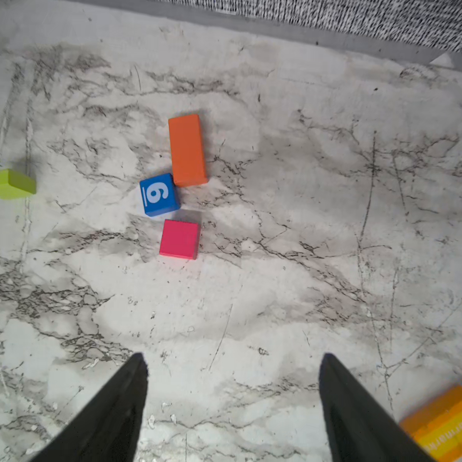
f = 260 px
I'm trying to figure out the layout here. Is the orange brick at pixel (187, 150) on the left or the right of the orange-yellow printed brick at pixel (449, 424) in the photo?
[A] left [B] right
=> [A] left
Given the pink-red cube at pixel (179, 238), is the orange-yellow printed brick at pixel (449, 424) left or right of it in the image?
[A] right [B] left
=> [A] right
With the gripper fingers opening to 0.05 meters, is the pink-red cube at pixel (179, 238) too wide to fit between them?
[A] No [B] Yes
=> [A] No
Is the orange brick at pixel (187, 150) too wide to grasp if the fingers open to 0.01 meters?
[A] Yes [B] No
=> [A] Yes
To drag the orange-yellow printed brick at pixel (449, 424) across to the orange brick at pixel (187, 150), does it go up or down in the image?
[A] up [B] down
=> [A] up
Which way in the image, up or down, should the robot move the pink-red cube at pixel (179, 238) to put it at the orange-yellow printed brick at pixel (449, 424)?
[A] up [B] down
=> [B] down
